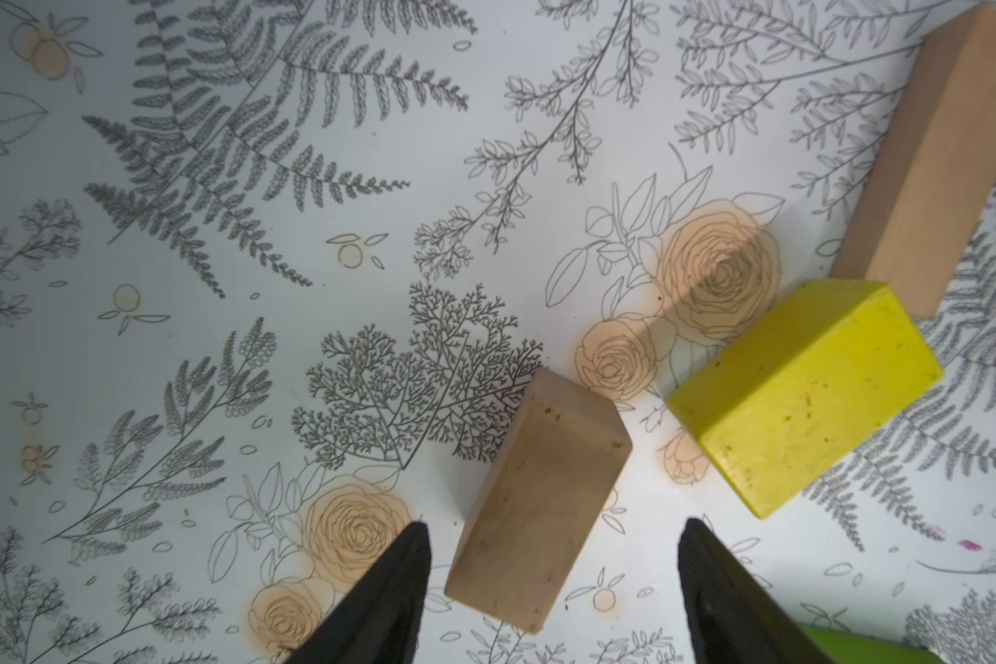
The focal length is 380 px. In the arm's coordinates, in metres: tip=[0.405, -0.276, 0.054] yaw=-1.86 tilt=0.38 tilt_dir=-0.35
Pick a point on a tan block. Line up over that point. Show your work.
Tan block: pixel (538, 501)
Going straight down, the gripper lands at: (548, 518)
Gap right in the picture ≈ -0.002 m
Gap up in the picture ≈ 0.005 m
Picture right, in the arm's axes = (cos(yaw), sin(yaw)) = (cos(-1.86), sin(-1.86)) = (-0.285, -0.958)
Picture up, in the arm's axes = (-sin(yaw), cos(yaw)) = (0.958, -0.285)
Move = gap right × picture right + gap up × picture up = -0.002 × (-0.285, -0.958) + 0.005 × (0.958, -0.285) = (0.005, 0.000) m
New position = tip + move = (0.405, -0.276) + (0.005, 0.000) = (0.410, -0.276) m
Distance to move = √(0.005² + 0.000²) = 0.005 m
Lined up to begin with (within 0.02 m)? 0.005 < 0.02, so yes
